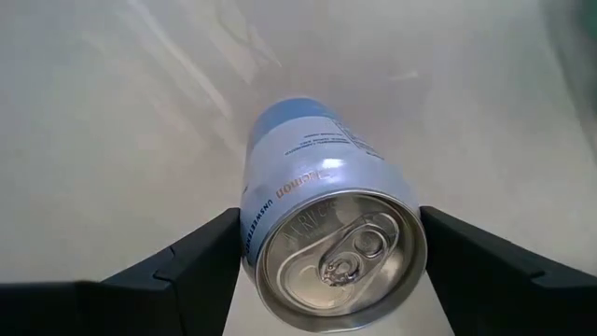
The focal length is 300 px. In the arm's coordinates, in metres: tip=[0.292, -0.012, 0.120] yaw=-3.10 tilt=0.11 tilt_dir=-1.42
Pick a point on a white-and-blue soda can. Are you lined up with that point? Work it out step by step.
White-and-blue soda can: pixel (334, 244)
Spot straight below the gripper: (333, 220)
Gap right in the image ≈ -0.001 m
Gap up in the image ≈ 0.000 m
Image right, in the arm's axes = (cos(yaw), sin(yaw)) = (cos(-3.10), sin(-3.10)) = (-0.999, -0.042)
Image up, in the arm's axes = (-sin(yaw), cos(yaw)) = (0.042, -0.999)
Move = gap right · image right + gap up · image up = -0.001 · (-0.999, -0.042) + 0.000 · (0.042, -0.999) = (0.001, 0.000) m
Target = tip + move = (0.292, -0.012) + (0.001, 0.000) = (0.293, -0.012) m
Length of the move = √(0.001² + 0.000²) = 0.001 m
Lined up (within 0.02 m)? 0.001 < 0.02, so yes
